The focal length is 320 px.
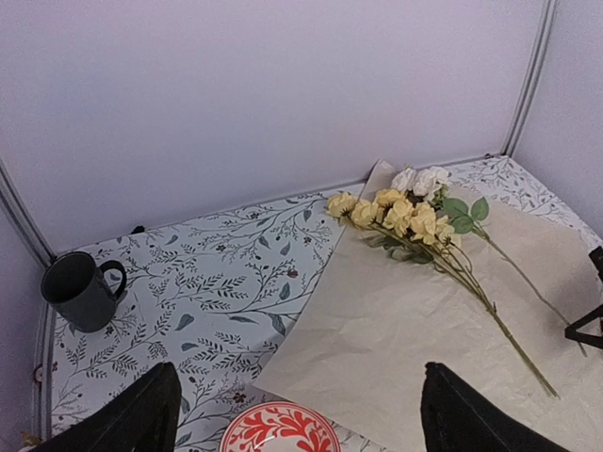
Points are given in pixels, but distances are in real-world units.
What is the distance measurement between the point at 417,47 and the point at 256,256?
1.578 feet

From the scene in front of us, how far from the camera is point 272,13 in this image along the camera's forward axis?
403mm

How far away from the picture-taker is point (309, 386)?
304mm

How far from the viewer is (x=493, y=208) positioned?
60.0 centimetres

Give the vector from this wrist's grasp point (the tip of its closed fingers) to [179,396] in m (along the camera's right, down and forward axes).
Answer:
(-0.042, 0.009, 0.001)

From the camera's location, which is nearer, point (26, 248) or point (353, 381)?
point (353, 381)

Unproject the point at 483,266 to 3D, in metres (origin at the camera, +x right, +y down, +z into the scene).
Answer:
(0.314, 0.077, 0.481)

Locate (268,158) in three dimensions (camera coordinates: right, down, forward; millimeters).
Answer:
(-55, -113, 567)

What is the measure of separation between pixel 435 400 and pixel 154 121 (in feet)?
1.624

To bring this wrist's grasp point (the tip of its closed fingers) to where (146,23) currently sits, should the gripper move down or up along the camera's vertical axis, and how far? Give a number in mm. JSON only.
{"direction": "up", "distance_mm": 323}

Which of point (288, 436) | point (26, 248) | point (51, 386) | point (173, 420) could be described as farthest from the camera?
point (26, 248)

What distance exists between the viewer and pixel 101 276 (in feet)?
1.227

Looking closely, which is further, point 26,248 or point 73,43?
point 26,248

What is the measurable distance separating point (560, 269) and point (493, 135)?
439 mm

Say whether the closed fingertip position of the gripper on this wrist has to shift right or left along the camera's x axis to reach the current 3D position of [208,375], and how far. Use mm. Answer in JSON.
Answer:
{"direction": "left", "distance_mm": 111}

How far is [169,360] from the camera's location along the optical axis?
1.198 feet

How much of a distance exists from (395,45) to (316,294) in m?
0.449

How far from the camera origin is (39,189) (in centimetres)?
42.1

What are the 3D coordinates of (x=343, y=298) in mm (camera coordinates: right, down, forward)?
(63, 109, 441)

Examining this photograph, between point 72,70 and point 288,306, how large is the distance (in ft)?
1.512

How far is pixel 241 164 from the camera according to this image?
555mm

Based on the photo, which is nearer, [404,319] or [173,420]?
[173,420]

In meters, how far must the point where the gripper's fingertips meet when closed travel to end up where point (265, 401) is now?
0.290

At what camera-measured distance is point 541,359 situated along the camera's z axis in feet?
1.139

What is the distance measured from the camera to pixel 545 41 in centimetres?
57.1

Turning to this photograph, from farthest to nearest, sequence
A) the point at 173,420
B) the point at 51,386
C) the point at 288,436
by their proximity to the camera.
the point at 51,386
the point at 288,436
the point at 173,420

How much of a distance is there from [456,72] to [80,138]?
28.57 inches
